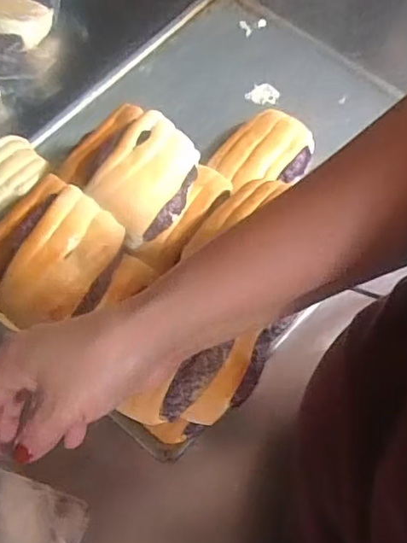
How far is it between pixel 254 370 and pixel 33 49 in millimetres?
441

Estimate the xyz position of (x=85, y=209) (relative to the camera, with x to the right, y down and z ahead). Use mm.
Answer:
(-91, -46, 426)

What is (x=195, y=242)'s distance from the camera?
44.2 centimetres

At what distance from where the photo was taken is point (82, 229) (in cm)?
41.8

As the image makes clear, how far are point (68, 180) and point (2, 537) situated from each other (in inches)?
11.64

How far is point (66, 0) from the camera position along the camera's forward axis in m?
0.670

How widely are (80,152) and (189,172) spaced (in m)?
0.097

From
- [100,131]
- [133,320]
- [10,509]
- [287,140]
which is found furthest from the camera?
[287,140]

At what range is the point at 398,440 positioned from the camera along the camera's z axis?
21.0 cm

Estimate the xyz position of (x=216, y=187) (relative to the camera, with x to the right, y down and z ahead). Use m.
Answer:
(0.010, -0.071, 0.500)

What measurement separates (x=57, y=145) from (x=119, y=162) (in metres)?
0.149

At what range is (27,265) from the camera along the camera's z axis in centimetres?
39.3

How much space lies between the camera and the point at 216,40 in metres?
0.664

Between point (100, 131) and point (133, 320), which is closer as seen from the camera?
point (133, 320)

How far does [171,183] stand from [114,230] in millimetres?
68

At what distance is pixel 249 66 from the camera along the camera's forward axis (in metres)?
0.649

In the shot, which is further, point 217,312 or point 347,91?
point 347,91

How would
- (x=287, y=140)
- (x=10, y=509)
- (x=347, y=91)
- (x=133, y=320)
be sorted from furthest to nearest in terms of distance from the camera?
(x=347, y=91)
(x=287, y=140)
(x=10, y=509)
(x=133, y=320)

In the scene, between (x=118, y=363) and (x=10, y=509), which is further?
(x=10, y=509)

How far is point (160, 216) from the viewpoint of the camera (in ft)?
1.508

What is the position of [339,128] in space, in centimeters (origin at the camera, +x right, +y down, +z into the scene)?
(14.0, -14.5, 62.0)

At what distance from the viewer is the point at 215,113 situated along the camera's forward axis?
0.619m

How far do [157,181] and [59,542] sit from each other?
299mm
